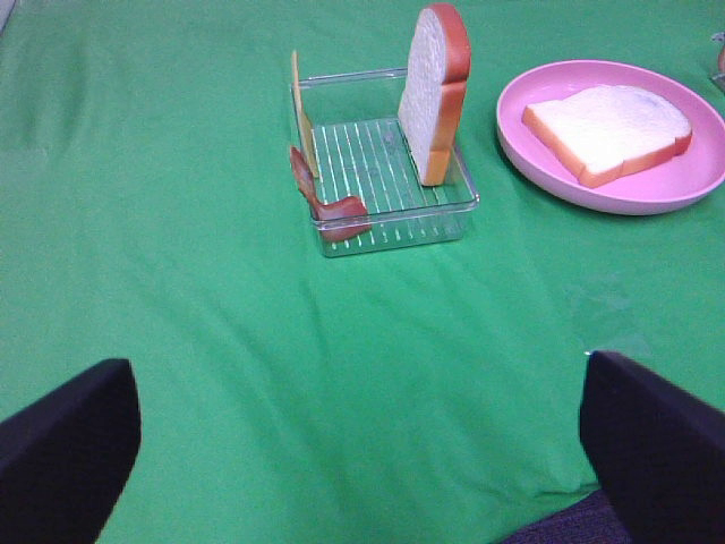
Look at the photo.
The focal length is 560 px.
For a two-finger grasp, how wide is the bread slice near (607, 133)?
My estimate is 130mm.
please estimate depth for the bread slice near (607, 133)
Looks like 516mm.
What distance is the pink plate from the camera at?
506mm.
